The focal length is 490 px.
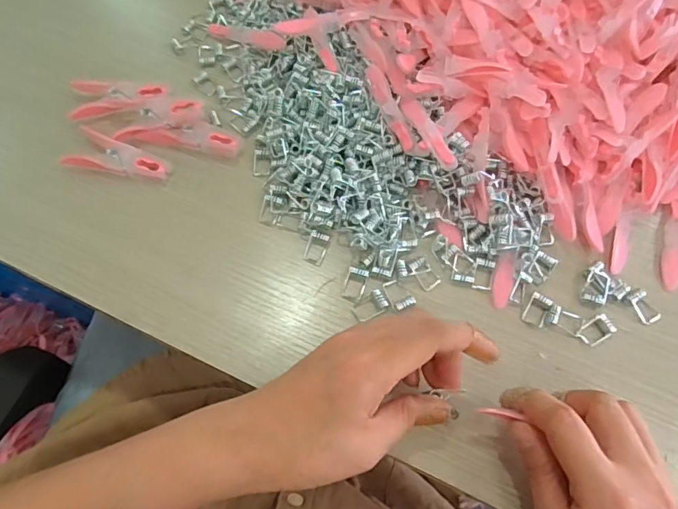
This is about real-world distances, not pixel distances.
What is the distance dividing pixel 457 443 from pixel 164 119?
12.25 inches

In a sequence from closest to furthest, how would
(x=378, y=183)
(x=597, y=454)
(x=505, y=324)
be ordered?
(x=597, y=454) < (x=505, y=324) < (x=378, y=183)

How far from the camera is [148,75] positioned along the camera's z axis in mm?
682

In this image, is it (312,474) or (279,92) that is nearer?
(312,474)

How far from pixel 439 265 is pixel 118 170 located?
0.249 meters

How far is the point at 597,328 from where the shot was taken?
1.049ft

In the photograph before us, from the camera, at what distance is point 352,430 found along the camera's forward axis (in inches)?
9.25

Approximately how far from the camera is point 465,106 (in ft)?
1.195

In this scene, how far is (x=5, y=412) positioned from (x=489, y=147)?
43.8cm

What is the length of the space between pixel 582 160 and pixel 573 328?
0.124 metres

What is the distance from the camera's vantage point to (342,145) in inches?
14.28

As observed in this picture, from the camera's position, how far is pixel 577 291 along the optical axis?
0.332 m

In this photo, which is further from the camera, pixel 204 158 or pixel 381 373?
pixel 204 158

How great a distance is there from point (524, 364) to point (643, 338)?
0.081 metres

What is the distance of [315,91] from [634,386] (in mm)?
301

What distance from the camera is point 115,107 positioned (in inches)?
15.46

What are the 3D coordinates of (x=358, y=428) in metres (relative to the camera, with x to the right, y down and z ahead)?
(0.009, 0.083, 0.237)

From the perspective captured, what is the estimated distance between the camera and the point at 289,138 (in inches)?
14.81

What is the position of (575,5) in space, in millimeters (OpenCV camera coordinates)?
(195, -206, 404)

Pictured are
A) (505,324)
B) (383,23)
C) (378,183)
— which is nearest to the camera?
(505,324)

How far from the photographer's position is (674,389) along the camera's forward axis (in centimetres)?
30.9

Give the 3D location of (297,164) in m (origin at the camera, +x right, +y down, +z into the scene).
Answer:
(-0.031, -0.067, 0.361)

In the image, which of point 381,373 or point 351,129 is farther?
point 351,129
